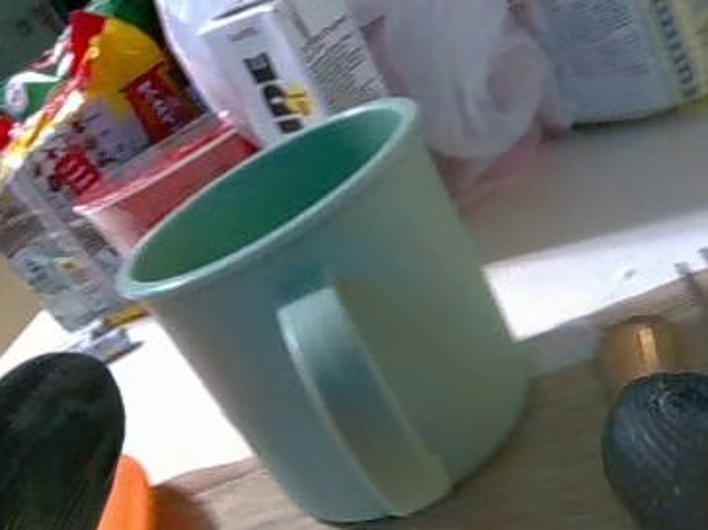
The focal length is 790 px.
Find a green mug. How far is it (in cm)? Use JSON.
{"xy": [336, 326], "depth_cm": 14.5}
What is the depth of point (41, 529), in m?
0.077
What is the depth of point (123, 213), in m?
0.336
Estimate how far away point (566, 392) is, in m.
0.201
